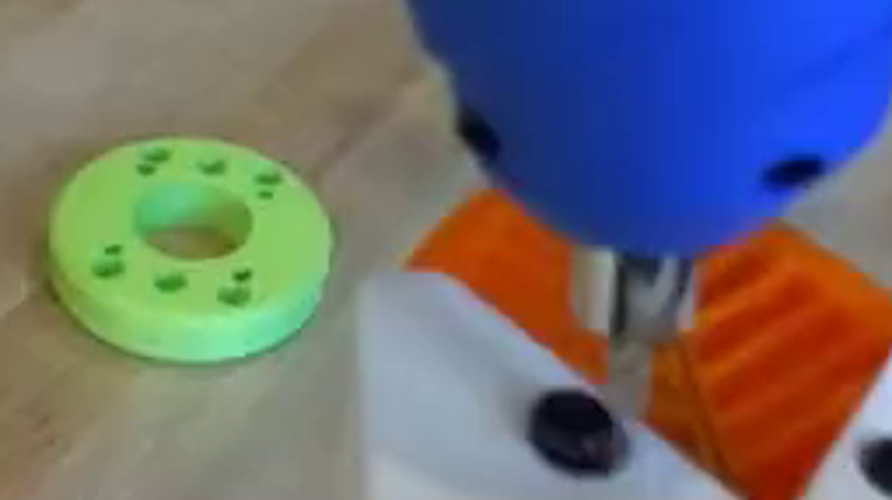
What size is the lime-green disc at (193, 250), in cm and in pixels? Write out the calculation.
Actual size ≈ 8.5 cm
Opposite edges: (50, 250), (330, 250)
Size in the image = 330 − 50 = 280 px
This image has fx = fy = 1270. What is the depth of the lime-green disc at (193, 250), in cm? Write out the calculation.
Depth = focal length × actual size / size in the image = 1270 × 8.5 / 280 = 38.6 cm
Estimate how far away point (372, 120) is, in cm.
49.0
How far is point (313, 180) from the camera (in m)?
0.46
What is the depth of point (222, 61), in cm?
51.1
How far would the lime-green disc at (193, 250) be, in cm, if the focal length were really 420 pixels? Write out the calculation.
Depth = focal length × actual size / size in the image = 420 × 8.5 / 280 = 12.8 cm
